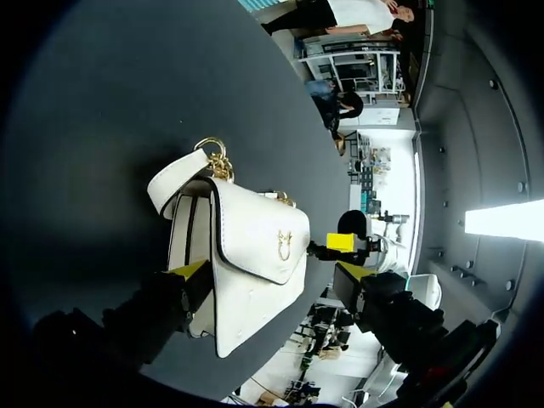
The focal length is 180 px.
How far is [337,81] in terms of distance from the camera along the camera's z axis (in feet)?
9.592

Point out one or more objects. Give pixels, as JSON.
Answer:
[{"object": "gold chain link", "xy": [216, 160]}]

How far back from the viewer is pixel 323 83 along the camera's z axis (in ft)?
8.731

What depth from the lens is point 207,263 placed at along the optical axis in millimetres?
99

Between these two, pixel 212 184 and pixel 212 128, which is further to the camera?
pixel 212 128

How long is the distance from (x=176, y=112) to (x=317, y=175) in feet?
1.445

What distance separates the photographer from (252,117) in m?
0.225

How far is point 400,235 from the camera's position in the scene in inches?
52.35

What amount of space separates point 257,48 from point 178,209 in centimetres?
28.3

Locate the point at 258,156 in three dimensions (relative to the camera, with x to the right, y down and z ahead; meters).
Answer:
(-0.018, -0.063, 0.242)

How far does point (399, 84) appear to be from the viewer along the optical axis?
2624 millimetres

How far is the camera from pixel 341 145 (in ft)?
16.229

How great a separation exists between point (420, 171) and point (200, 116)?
6.258 m

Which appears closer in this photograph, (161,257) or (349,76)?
(161,257)

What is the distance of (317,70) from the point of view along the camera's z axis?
2905 mm

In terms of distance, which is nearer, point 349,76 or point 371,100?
point 349,76

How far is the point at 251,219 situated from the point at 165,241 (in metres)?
0.075

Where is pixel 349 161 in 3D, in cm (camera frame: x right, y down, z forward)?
(238.8, -124.0, 506.7)
